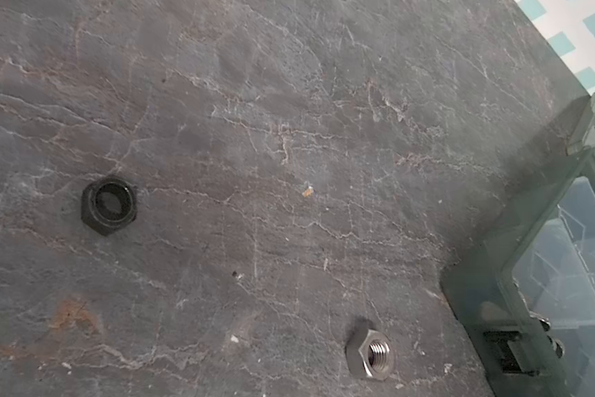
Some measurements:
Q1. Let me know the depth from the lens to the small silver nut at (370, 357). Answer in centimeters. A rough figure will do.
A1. 26 centimeters

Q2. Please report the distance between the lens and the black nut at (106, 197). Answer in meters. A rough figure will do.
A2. 0.20 meters

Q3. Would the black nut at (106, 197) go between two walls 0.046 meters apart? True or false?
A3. true

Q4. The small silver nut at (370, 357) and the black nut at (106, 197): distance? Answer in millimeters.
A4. 163 millimeters

